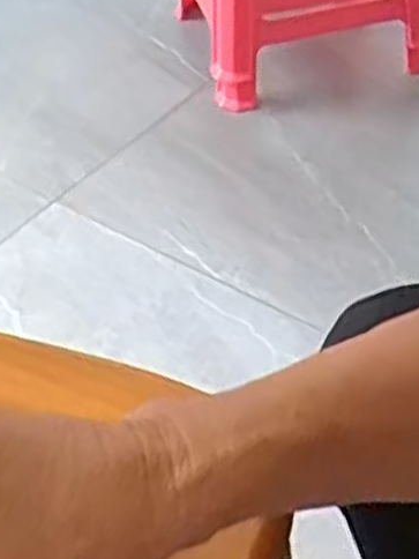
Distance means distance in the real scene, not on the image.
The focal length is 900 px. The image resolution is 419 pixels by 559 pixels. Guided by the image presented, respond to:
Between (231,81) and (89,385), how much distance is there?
101.3 centimetres

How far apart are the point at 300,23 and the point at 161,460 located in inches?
47.09

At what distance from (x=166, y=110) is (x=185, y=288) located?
1.341ft

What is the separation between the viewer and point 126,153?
1.351 meters

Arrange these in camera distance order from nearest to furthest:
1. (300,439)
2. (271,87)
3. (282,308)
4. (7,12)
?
(300,439) → (282,308) → (271,87) → (7,12)

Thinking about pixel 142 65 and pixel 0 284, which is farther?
pixel 142 65

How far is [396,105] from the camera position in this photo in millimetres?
1434

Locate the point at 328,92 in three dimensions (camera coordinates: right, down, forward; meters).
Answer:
(0.191, -0.300, 1.419)

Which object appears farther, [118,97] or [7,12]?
[7,12]

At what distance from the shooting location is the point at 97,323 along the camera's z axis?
1114mm

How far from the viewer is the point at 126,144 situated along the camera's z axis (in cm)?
136.4

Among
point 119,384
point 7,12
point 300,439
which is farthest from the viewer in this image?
point 7,12

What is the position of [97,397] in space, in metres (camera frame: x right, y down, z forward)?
(-0.056, 0.059, 0.466)

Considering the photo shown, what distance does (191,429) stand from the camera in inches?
10.93

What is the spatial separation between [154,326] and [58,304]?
13.7 cm

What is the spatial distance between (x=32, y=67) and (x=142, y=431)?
141.0 centimetres

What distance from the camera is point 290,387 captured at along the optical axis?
297mm

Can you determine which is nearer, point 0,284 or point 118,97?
point 0,284

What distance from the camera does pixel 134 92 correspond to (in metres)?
1.479

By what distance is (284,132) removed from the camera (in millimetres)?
1375

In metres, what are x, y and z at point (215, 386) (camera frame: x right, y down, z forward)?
(0.007, 0.118, 1.009)

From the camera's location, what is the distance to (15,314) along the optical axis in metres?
1.132

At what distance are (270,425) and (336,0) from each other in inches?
46.85
